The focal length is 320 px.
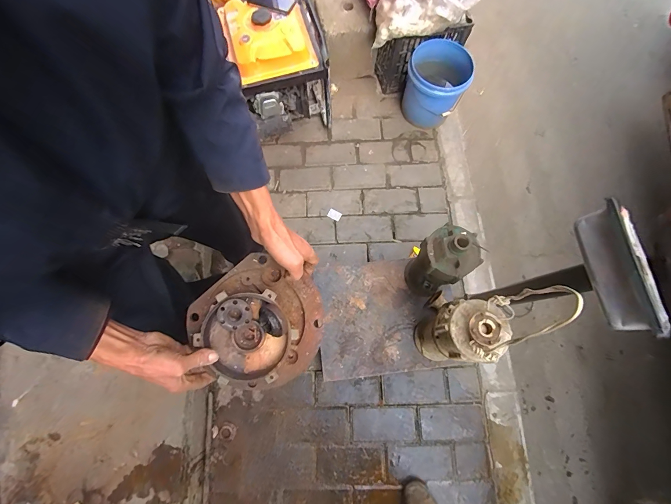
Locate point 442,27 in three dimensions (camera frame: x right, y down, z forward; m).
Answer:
(0.444, -0.938, 1.347)

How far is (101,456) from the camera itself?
1037 millimetres

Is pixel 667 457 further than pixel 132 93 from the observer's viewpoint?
Yes

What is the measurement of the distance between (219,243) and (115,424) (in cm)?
72.6

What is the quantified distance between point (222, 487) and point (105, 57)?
4.483ft

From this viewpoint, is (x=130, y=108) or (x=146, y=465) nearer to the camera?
(x=130, y=108)

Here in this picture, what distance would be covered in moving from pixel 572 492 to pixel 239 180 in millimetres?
1809

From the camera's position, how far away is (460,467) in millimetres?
1162

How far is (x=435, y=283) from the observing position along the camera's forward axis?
3.365ft

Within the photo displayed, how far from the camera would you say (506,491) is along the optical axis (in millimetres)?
1161

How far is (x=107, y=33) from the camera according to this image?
17.8cm

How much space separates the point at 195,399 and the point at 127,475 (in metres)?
0.274

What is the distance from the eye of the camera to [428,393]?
124.0cm

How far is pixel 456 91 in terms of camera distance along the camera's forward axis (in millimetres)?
1357

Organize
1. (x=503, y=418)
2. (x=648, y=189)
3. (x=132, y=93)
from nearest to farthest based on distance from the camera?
(x=132, y=93) < (x=503, y=418) < (x=648, y=189)

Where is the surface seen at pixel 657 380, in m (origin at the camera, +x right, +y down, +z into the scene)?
(1.305, 0.518, 1.307)

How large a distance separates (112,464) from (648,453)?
2.012 m

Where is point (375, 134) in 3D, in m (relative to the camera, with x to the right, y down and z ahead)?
(0.199, -0.581, 1.596)

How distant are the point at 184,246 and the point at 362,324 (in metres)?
0.752

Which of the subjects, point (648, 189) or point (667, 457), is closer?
point (667, 457)

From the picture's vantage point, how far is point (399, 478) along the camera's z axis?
3.828ft

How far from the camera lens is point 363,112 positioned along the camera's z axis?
5.383ft

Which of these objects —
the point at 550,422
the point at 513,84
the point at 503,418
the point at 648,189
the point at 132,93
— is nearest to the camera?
the point at 132,93
